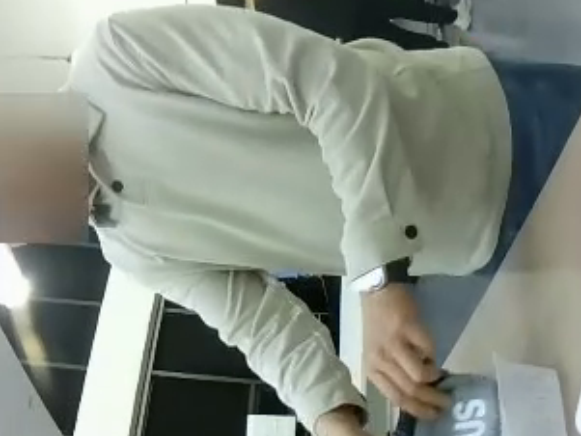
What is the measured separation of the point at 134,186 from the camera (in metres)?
0.958

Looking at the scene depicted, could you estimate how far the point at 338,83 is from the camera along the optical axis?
0.837 meters

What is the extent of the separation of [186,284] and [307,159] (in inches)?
10.85

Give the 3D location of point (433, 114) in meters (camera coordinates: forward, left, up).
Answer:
(0.916, -0.187, 0.139)

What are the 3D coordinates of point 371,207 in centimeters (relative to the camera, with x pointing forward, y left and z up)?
(81.9, -9.4, 1.3)

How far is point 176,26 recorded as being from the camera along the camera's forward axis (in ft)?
2.825

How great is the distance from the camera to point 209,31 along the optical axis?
85.5cm

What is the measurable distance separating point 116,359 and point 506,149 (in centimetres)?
436.3

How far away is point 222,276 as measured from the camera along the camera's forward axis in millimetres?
1046

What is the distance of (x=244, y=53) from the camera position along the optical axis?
847mm

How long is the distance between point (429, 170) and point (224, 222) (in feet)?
0.949

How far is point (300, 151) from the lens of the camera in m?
0.934

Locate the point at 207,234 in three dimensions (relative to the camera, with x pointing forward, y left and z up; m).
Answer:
(0.989, 0.117, -0.022)

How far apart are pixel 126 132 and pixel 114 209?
119 mm

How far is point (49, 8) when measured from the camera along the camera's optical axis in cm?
450.7

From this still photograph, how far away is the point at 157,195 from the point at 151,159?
0.055 meters

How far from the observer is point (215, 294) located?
1.044 meters

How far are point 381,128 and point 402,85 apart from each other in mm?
100
